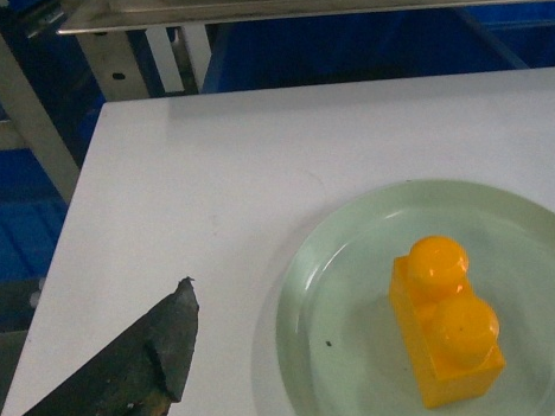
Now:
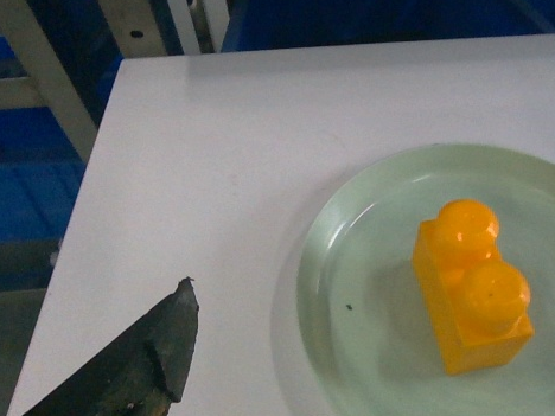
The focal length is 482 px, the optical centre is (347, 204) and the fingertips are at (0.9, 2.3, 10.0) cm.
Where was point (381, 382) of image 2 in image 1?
out of view
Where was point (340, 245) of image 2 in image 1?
[319, 283]
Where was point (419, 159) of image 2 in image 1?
[392, 196]
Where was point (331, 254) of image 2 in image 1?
[310, 291]
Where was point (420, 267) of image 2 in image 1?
[396, 302]
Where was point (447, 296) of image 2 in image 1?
[421, 330]
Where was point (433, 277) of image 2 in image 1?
[408, 312]
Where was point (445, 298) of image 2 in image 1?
[419, 332]
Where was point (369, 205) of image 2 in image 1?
[346, 242]
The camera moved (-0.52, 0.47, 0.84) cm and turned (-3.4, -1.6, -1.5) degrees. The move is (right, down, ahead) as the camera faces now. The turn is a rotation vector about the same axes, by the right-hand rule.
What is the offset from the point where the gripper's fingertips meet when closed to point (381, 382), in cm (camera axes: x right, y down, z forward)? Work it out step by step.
Same point in image 1: out of view, so can't triangulate
Estimated depth ≈ 21.6 cm
Right of the camera = (x − centre x) × depth ÷ focal length = (381 − 347) × 21.6 ÷ 482 = 1.5 cm
Down from the camera = (y − centre y) × depth ÷ focal length = (382 − 204) × 21.6 ÷ 482 = 8.0 cm
From the fingertips = (right, down, depth) − fingertips = (1.5, 8.0, 21.6) − (0.9, 2.3, 10.0) = (0.6, 5.7, 11.6) cm
Between the fingers? no
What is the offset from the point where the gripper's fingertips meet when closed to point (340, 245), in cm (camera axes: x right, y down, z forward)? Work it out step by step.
Same point in image 1: (319, 283)
Lens distortion: small
Corrected for the turn = (319, 283) rotated by (3.4, 1.6, 1.5) degrees = (331, 253)
Parallax in x = 331 − 340 = -9 px, too small to triangulate
Estimated depth ≈ 25.9 cm
Right of the camera = (x − centre x) × depth ÷ focal length = (340 − 347) × 25.9 ÷ 482 = -0.4 cm
Down from the camera = (y − centre y) × depth ÷ focal length = (245 − 204) × 25.9 ÷ 482 = 2.2 cm
From the fingertips = (right, down, depth) − fingertips = (-0.4, 2.2, 25.9) − (0.9, 2.3, 10.0) = (-1.3, -0.1, 15.9) cm
Between the fingers? no
